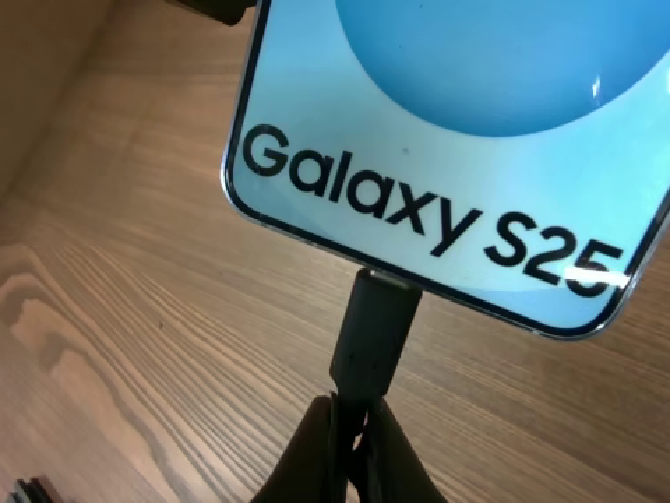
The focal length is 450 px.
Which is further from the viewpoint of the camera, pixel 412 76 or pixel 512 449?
pixel 512 449

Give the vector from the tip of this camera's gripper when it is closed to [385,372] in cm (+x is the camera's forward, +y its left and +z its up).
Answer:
(-0.5, -0.7, 1.1)

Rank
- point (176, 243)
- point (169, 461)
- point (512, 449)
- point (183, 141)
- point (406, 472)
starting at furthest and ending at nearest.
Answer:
point (183, 141) > point (176, 243) > point (169, 461) > point (512, 449) > point (406, 472)

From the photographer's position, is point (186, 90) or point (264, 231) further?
point (186, 90)

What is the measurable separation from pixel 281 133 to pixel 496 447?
0.262 m

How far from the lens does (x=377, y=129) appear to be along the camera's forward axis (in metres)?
0.071

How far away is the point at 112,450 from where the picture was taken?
43.4 cm

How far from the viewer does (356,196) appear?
0.243 ft

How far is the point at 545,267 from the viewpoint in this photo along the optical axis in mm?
68

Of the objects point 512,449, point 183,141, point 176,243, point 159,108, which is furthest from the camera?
point 159,108

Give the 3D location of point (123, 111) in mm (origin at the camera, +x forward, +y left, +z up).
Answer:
(629, 290, 193)

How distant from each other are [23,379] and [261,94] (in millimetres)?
617

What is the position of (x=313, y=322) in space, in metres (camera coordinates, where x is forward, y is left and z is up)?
(0.364, 0.017, -0.056)

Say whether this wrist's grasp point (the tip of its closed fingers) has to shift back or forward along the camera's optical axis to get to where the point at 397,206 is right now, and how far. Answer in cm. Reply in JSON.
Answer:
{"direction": "back", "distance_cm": 2.2}

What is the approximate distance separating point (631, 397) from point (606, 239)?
9.21 inches

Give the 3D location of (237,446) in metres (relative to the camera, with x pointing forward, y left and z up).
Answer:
(0.365, 0.077, -0.156)

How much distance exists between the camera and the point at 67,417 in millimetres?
483

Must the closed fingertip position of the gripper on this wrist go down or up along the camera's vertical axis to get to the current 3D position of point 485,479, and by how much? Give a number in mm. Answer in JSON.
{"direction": "down", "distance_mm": 103}

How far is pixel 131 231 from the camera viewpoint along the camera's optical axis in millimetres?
530

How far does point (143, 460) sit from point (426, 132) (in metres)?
0.440

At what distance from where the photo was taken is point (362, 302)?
0.087 meters

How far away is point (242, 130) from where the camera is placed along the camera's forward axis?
0.254 feet

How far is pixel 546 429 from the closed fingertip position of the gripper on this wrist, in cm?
21.6

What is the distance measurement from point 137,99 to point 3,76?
23.8 centimetres

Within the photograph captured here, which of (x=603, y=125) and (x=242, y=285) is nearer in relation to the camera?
(x=603, y=125)

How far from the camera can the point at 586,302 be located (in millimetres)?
67

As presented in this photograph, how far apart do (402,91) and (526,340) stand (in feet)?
0.826
